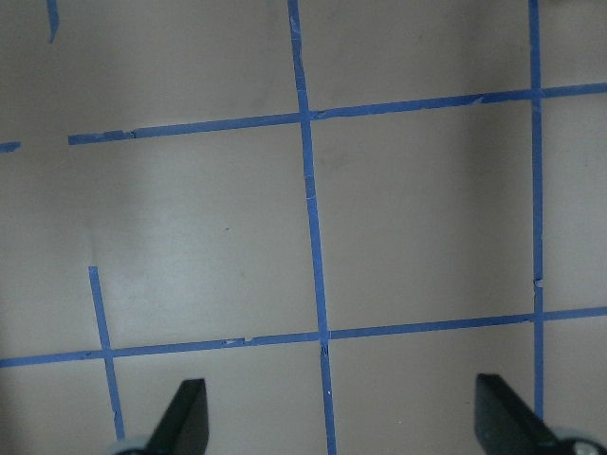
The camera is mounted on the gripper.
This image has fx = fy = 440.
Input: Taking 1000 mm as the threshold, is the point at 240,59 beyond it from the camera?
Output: nope
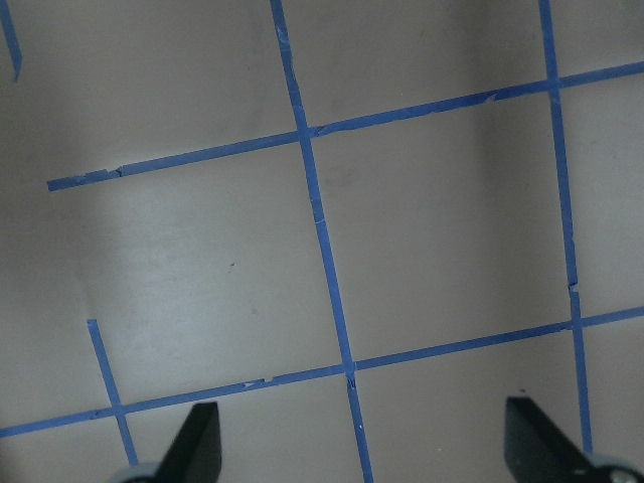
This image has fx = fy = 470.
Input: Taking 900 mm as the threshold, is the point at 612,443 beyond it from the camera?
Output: nope
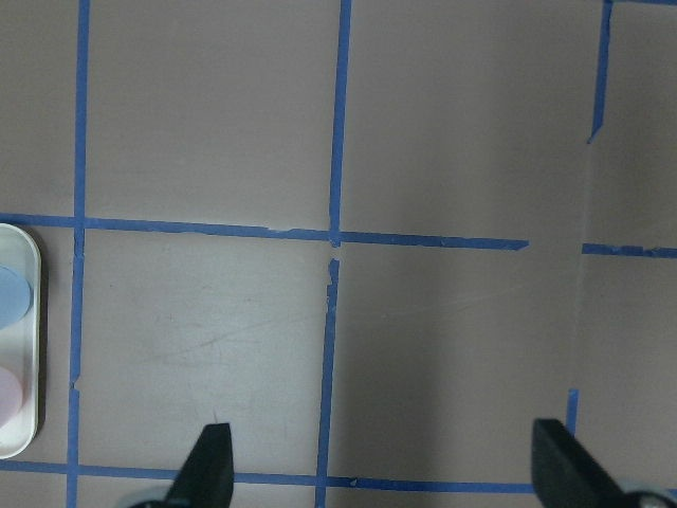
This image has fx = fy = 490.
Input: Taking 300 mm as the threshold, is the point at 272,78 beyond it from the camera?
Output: yep
